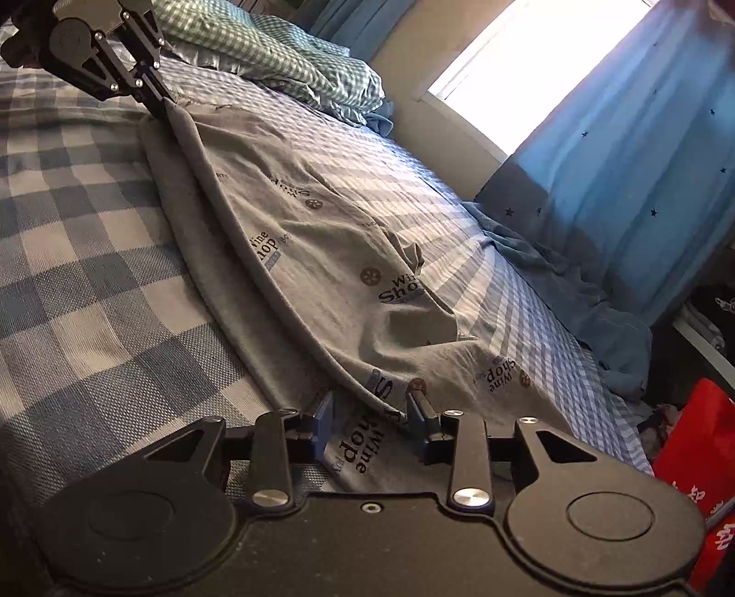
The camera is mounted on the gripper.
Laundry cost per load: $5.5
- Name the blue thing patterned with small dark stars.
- It is a curtain.
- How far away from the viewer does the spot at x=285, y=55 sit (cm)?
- around 65.2 centimeters
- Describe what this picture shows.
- Two robotic grippers hold a grey printed cloth on a bed with a checked cover, near a bright window with blue curtains.
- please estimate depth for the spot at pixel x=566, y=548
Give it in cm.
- around 4.0 centimeters
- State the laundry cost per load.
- $5.5 per load
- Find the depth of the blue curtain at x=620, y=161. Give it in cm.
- around 104.0 centimeters
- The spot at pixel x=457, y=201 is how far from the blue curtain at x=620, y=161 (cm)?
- around 76.3 centimeters
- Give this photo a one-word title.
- Bedroom
